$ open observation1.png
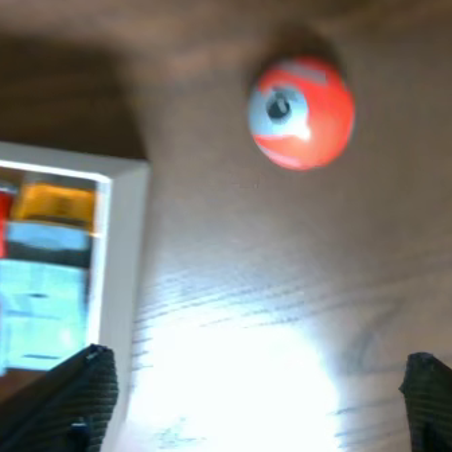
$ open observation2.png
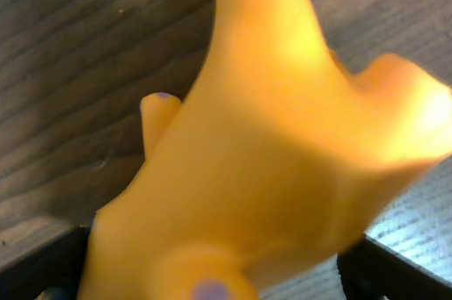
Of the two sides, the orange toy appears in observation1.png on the right.
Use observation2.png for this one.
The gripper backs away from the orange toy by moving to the left.
